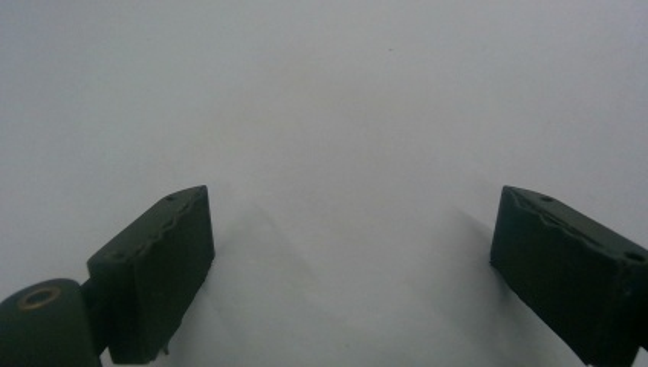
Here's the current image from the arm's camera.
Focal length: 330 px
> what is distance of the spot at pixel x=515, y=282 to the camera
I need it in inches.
~3.2 inches.
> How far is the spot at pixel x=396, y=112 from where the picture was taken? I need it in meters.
~0.127 meters.
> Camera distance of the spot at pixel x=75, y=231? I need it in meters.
~0.103 meters.
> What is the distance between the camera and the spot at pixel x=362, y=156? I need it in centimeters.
~11.7 centimeters.
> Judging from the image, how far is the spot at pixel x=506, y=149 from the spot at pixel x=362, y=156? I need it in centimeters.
~5.2 centimeters.
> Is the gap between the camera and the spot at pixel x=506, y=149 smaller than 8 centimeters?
No.
